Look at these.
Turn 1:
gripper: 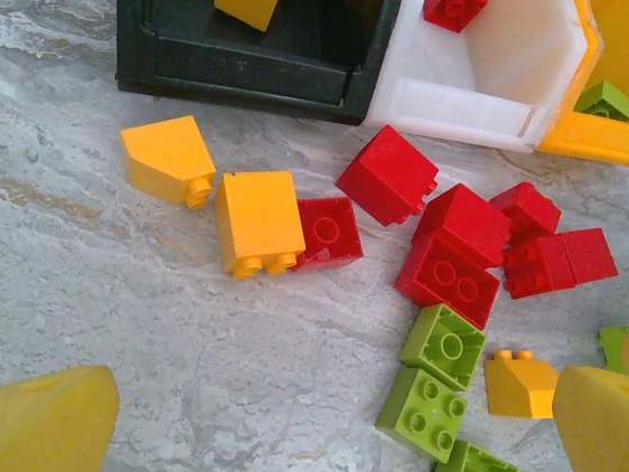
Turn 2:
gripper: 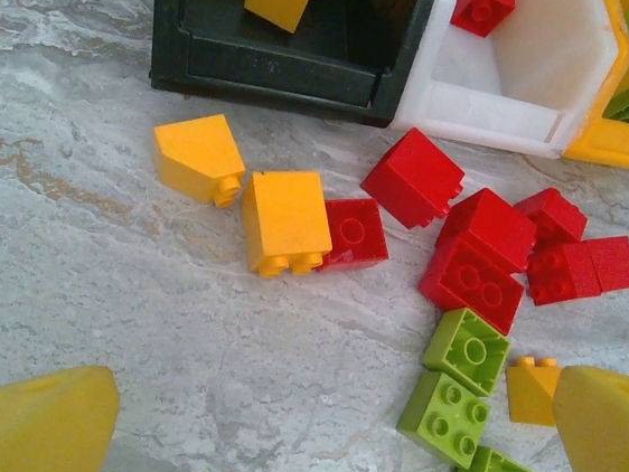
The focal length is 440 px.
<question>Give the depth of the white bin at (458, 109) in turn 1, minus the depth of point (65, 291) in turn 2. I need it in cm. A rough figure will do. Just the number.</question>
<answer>6</answer>
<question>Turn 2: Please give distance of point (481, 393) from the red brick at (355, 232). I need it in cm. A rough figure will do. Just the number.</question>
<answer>10</answer>
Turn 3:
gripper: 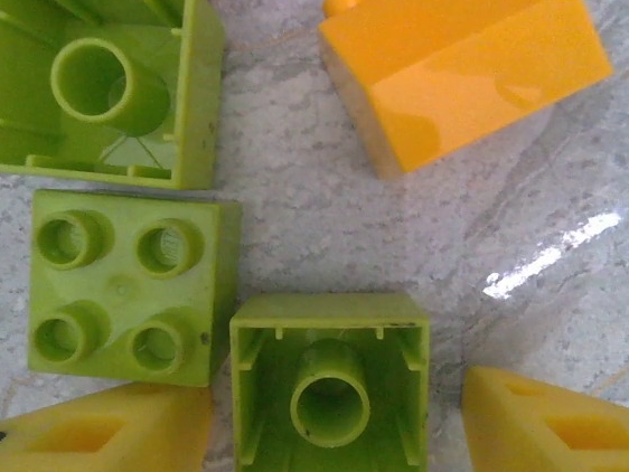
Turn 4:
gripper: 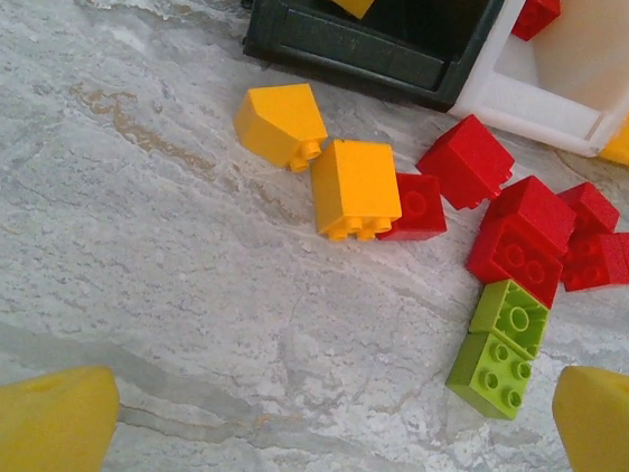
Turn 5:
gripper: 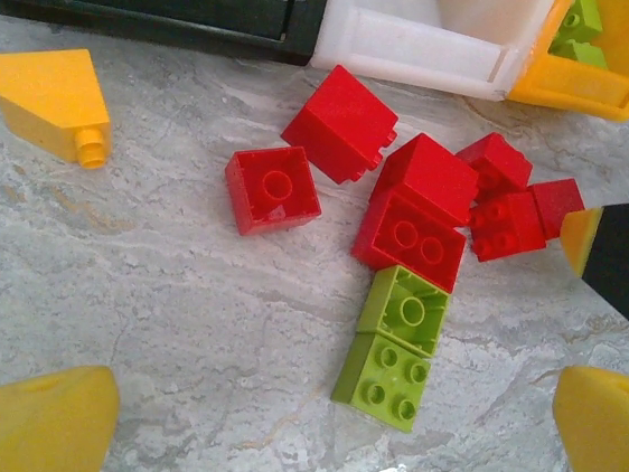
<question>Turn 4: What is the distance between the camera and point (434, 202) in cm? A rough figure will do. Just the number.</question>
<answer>23</answer>
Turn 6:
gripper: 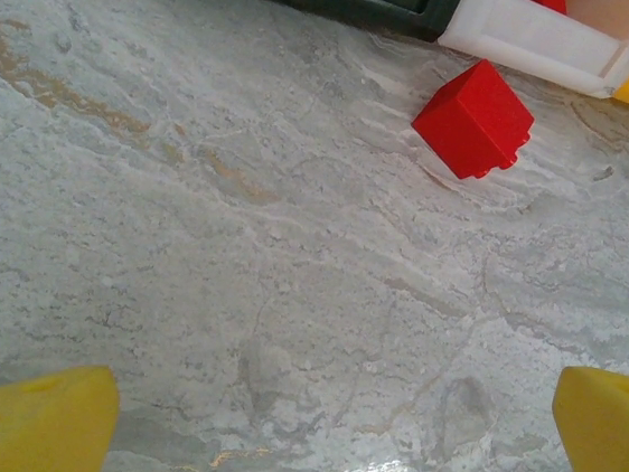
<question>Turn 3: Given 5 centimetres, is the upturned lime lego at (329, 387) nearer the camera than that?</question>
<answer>nope</answer>
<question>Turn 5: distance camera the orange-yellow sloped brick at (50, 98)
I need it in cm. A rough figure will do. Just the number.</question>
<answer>15</answer>
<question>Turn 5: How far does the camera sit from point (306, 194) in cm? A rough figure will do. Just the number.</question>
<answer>19</answer>
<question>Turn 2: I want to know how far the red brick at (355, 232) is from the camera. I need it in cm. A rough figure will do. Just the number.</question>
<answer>21</answer>
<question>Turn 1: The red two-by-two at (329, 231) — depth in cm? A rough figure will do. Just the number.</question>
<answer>21</answer>
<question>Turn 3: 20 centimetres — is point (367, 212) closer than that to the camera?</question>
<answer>yep</answer>
